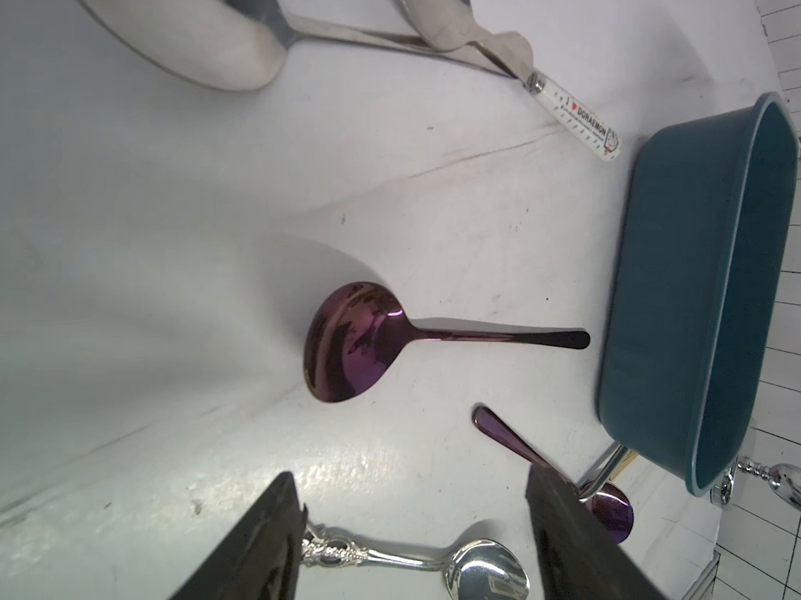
The purple spoon located at (410, 335) lies roughly 6.7 centimeters from the fingertips.
